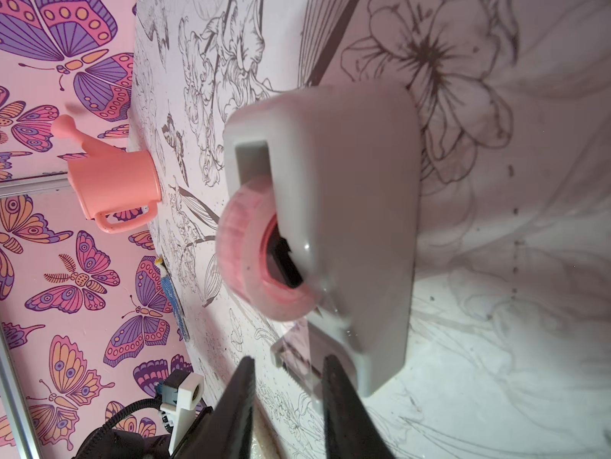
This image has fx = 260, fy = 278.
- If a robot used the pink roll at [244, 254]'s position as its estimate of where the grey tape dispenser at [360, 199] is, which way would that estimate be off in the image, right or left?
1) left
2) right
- 1)
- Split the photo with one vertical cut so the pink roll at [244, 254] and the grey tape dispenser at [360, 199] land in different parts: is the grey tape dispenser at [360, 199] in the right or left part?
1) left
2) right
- 2)
